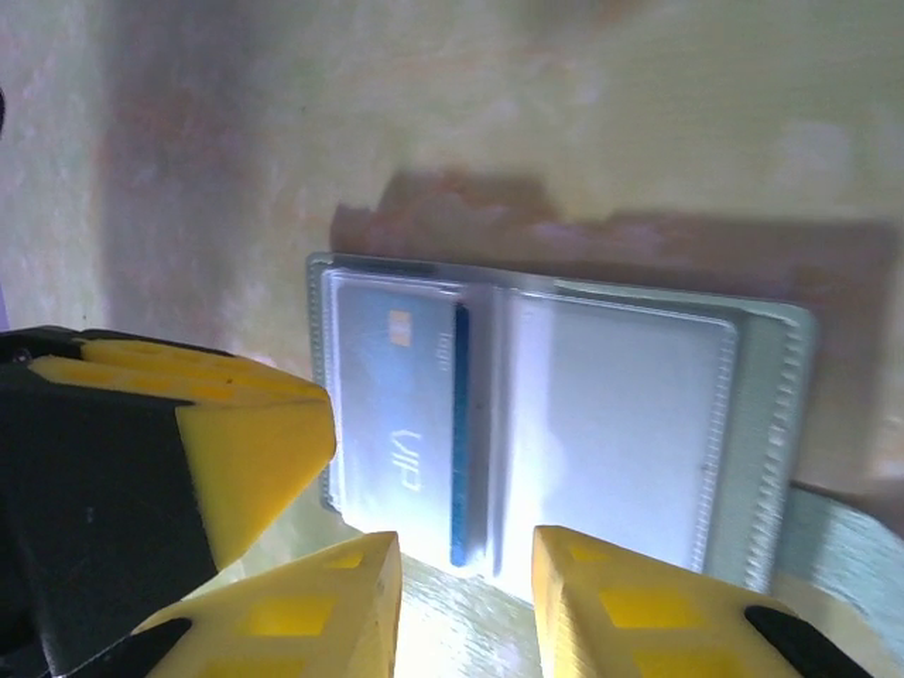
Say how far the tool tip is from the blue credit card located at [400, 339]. 88 mm
